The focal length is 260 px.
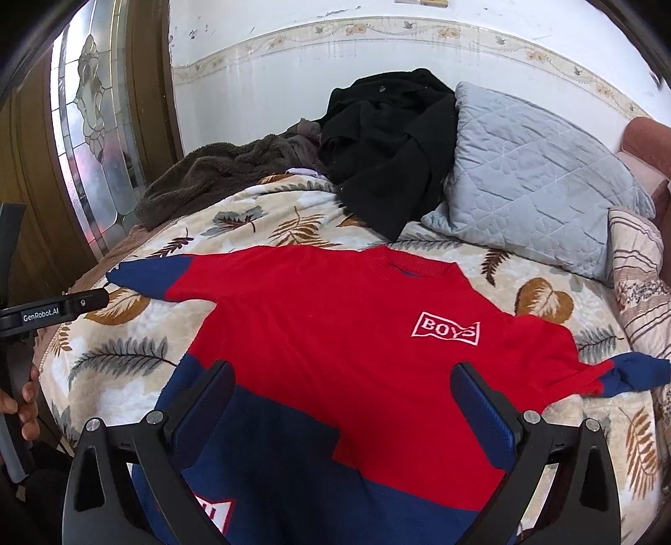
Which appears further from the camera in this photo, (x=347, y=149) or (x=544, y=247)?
(x=347, y=149)

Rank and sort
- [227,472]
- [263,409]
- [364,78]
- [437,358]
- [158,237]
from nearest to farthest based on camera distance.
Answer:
[227,472] < [263,409] < [437,358] < [158,237] < [364,78]

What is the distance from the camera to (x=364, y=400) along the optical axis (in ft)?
0.748

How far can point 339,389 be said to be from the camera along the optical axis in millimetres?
237

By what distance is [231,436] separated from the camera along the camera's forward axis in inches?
7.65

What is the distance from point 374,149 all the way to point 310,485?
547 mm

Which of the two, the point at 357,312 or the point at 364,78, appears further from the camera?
the point at 364,78

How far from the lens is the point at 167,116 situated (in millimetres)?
735

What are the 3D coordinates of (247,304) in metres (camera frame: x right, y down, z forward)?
(-0.119, 0.023, 0.315)

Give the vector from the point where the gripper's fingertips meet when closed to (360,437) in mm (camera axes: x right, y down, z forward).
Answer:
(16, 97, 71)

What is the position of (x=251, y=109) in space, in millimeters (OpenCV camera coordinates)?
(-348, -693, 793)

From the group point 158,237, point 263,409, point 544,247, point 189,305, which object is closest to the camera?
point 263,409

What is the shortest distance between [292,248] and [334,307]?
0.460 ft

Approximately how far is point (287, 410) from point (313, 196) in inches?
19.30

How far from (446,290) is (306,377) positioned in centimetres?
22.5

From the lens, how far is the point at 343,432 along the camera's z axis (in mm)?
204

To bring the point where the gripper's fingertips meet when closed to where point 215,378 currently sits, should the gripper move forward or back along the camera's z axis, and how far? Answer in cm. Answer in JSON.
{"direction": "back", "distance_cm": 4.0}

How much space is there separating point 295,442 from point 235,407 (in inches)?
2.76

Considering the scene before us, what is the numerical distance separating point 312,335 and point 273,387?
0.075 m

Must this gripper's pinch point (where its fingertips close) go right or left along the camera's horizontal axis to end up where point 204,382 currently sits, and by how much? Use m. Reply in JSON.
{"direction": "left", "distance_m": 0.053}

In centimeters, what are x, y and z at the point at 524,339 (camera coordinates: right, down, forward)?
(23.1, 6.7, 26.1)

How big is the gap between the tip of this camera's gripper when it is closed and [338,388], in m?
0.126

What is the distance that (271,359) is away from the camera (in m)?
0.263

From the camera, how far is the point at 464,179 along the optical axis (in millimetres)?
413

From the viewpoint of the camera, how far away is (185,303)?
1.018 feet

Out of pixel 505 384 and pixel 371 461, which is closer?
pixel 371 461

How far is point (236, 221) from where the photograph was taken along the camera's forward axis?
53.0 cm
